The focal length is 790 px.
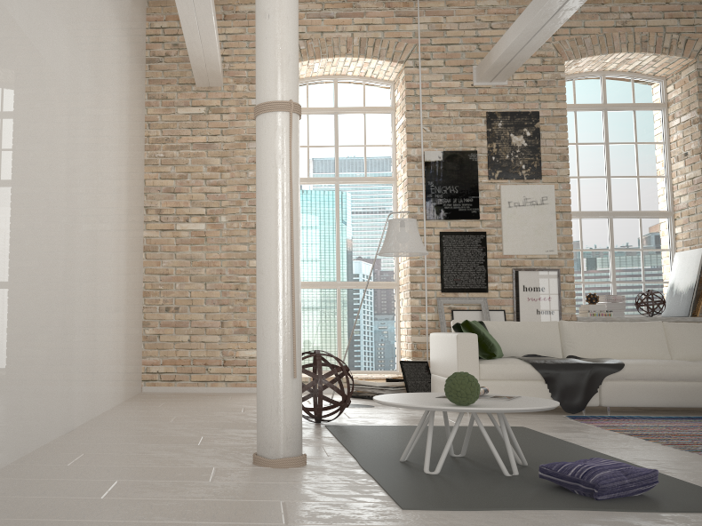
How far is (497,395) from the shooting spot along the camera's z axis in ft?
14.7

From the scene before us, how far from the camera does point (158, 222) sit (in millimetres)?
8802

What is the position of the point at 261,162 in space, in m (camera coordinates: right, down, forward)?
(-0.47, -0.54, 4.21)

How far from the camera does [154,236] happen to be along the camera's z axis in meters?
8.78

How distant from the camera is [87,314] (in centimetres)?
577

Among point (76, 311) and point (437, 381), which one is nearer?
point (76, 311)

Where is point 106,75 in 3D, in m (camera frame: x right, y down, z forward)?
(-2.07, -1.61, 6.51)

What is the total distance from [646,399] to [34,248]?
5.14 m

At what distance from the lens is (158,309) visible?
8715 millimetres

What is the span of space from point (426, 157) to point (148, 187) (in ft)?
10.4

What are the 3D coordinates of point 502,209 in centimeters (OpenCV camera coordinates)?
(165, -60, 923)

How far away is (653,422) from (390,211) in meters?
4.15

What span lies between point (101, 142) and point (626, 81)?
22.2 feet

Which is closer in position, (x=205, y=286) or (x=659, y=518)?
(x=659, y=518)

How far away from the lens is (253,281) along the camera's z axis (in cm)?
886

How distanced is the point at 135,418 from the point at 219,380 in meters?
2.73

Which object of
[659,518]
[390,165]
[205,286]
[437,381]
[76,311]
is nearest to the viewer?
[659,518]

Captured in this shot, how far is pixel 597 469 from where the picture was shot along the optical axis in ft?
11.7

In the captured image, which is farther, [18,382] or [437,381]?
[437,381]

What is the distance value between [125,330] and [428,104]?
429cm

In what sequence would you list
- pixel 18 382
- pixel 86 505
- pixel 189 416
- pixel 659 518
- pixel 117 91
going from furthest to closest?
pixel 117 91, pixel 189 416, pixel 18 382, pixel 659 518, pixel 86 505

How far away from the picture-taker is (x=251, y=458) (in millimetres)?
4322

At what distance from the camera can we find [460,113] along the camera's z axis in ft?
30.5
